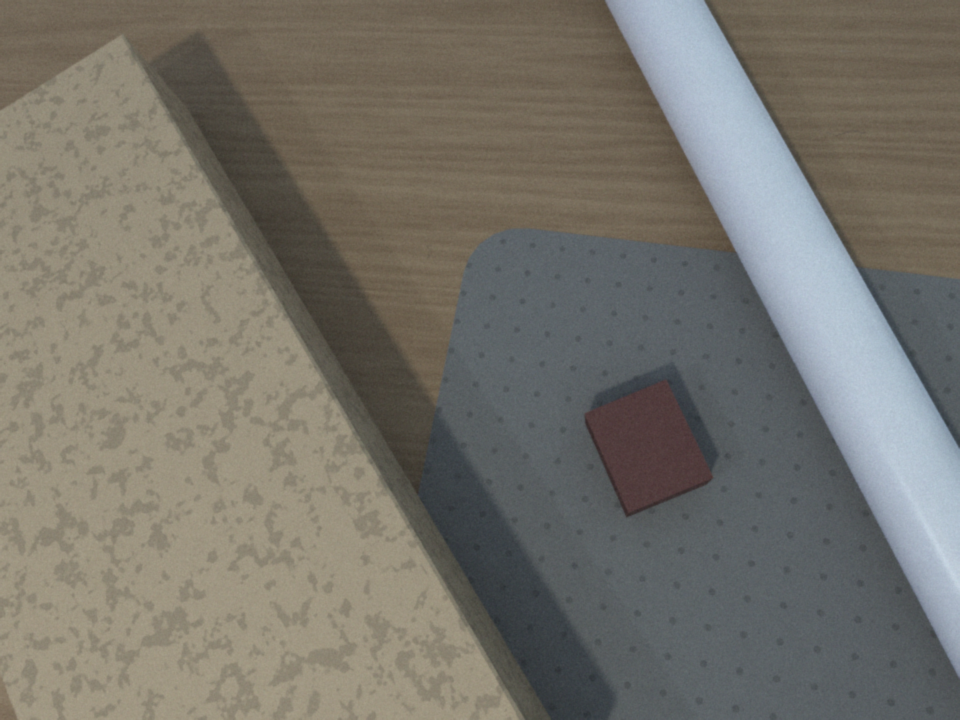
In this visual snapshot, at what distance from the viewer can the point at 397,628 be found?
0.19 meters

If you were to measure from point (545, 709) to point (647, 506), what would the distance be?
0.196 ft

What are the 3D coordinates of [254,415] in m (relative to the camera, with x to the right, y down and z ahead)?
(-0.056, 0.014, 0.206)

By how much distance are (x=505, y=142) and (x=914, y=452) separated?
0.15 m

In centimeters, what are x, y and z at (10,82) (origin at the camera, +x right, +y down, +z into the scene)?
(-17.0, -10.0, 29.8)

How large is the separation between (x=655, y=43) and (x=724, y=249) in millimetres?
63

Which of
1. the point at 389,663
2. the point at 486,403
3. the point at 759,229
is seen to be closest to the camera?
the point at 389,663

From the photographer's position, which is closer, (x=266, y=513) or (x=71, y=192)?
(x=266, y=513)

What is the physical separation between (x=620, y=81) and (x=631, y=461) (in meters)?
0.12

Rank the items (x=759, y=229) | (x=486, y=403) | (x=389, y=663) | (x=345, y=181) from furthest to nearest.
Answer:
1. (x=345, y=181)
2. (x=486, y=403)
3. (x=759, y=229)
4. (x=389, y=663)

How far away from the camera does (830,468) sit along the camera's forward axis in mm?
223

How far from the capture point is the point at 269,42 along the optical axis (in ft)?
0.94

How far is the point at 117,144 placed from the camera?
234 millimetres

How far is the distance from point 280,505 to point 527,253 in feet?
0.35

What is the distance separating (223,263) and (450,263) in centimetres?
6.9

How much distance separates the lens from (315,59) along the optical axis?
0.927 ft

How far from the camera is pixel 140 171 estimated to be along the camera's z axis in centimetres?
23.0

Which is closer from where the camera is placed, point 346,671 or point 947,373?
point 346,671

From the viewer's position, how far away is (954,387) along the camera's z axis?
225 millimetres

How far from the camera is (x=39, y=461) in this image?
0.21m

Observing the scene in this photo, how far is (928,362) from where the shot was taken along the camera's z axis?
0.745 ft

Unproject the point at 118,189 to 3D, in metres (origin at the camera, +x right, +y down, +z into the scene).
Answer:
(-0.101, -0.048, 0.230)
